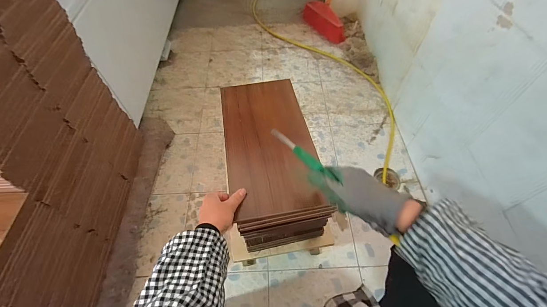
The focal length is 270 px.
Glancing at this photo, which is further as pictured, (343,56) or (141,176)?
(343,56)

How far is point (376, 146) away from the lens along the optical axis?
121.7cm

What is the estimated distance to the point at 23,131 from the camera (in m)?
0.53

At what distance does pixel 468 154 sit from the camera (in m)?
0.83

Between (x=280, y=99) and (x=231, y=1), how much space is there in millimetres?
1738

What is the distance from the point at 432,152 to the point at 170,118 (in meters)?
1.19

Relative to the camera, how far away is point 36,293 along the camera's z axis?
55.4 cm

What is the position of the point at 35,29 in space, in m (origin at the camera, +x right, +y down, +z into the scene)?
(-0.499, -0.261, 0.559)

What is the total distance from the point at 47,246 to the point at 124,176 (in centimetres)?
35.2

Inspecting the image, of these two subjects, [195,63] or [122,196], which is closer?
[122,196]

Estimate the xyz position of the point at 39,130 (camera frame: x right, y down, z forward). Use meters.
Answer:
(-0.498, -0.049, 0.569)

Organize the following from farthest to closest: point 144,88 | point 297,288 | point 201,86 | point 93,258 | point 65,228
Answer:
point 201,86 → point 144,88 → point 297,288 → point 93,258 → point 65,228

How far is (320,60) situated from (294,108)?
3.447 ft

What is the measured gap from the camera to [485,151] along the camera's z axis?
762 mm

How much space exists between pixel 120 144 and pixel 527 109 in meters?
1.13

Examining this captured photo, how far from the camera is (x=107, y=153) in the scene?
81.1 centimetres

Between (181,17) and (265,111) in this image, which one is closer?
(265,111)

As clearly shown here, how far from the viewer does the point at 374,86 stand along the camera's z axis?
1.46 meters

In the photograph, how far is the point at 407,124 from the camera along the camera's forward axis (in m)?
1.21

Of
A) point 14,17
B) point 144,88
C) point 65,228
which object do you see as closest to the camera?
point 14,17

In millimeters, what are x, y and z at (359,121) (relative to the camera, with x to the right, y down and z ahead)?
(418, -154, 1297)

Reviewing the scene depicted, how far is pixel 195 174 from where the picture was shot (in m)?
1.15

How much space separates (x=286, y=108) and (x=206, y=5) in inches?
68.89
